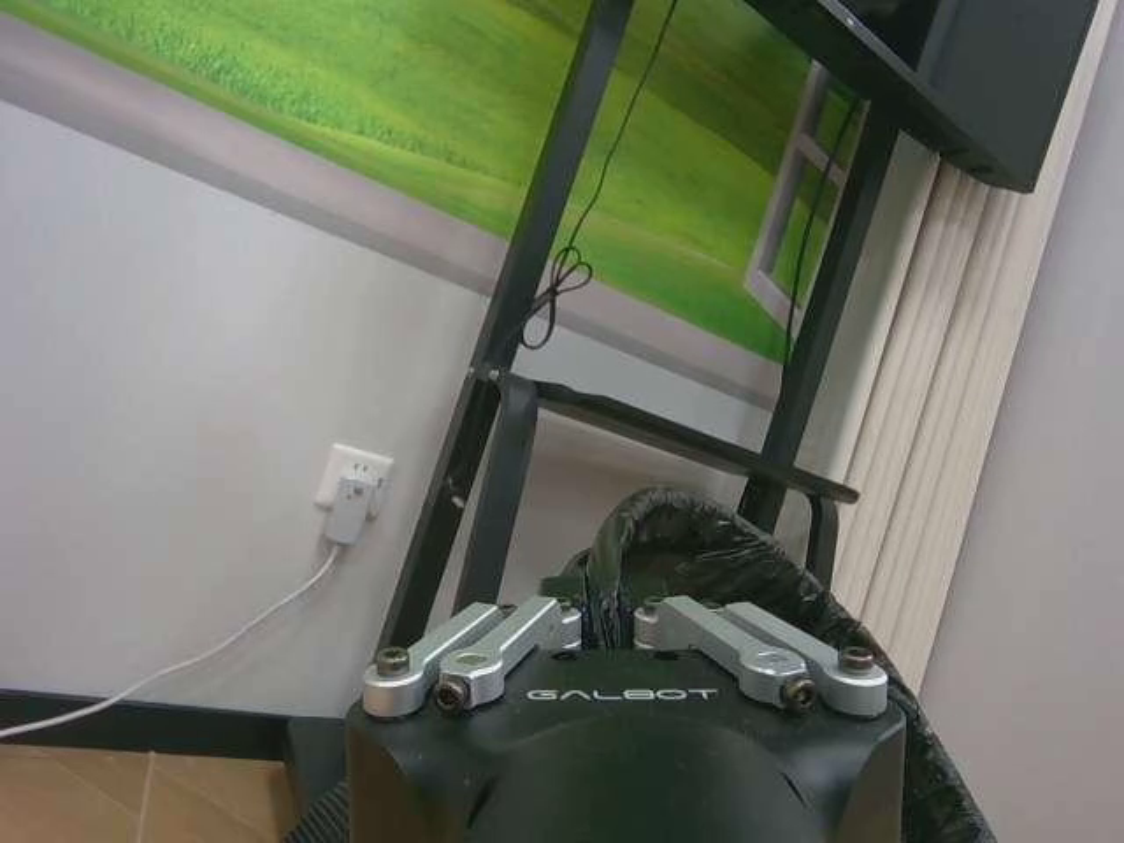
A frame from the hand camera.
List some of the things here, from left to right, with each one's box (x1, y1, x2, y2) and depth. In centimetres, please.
green landscape picture: [0, 0, 810, 360]; 92.3 cm
white charging cable: [0, 479, 374, 739]; 90.4 cm
white wall socket: [314, 444, 393, 515]; 92.2 cm
white power adapter: [323, 478, 381, 546]; 90.6 cm
black metal stand: [379, 0, 896, 648]; 84.4 cm
black cable: [516, 0, 678, 349]; 91.1 cm
black monitor: [748, 0, 1096, 191]; 102.4 cm
beige curtain: [813, 0, 1117, 687]; 119.0 cm

